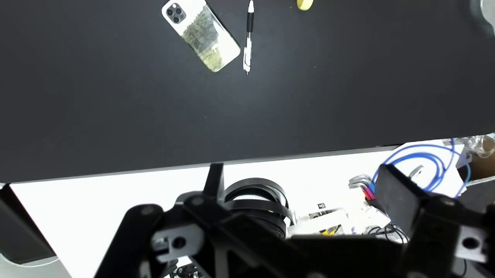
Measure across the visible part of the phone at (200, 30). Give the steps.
Actual size ≈ 7.1 cm
Edges: (187, 42), (216, 17)
Size in pixels = sqrt((216 - 187)^2 + (42 - 17)^2) = 38 px
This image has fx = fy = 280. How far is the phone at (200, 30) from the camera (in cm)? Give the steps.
Depth = focal length * actual size / size in pixels = 280 * 7.1 / 38 = 52.3 cm
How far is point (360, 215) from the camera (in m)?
0.855
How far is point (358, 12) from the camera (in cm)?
53.9
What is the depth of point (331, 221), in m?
0.844
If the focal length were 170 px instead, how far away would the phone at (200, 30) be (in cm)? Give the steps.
Depth = focal length * actual size / size in pixels = 170 * 7.1 / 38 = 31.8 cm
